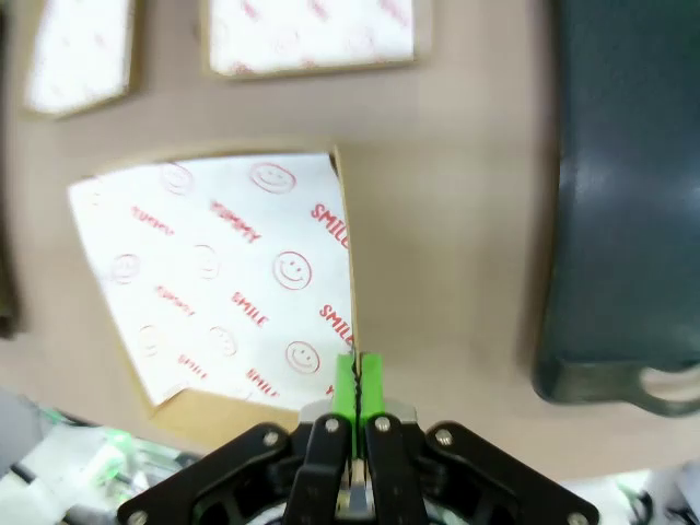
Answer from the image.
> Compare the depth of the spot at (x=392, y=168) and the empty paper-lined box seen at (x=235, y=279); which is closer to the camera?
The empty paper-lined box seen at (x=235, y=279), it seems.
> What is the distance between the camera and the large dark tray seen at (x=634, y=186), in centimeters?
Somewhere near 20.6 centimeters.
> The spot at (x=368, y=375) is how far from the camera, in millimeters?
About 130 millimeters from the camera.
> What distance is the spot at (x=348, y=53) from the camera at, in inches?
I'd estimate 8.3 inches.
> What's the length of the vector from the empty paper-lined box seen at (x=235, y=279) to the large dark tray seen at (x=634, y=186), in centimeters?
Looks like 24.3 centimeters.
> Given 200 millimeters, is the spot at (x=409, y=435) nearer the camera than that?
yes
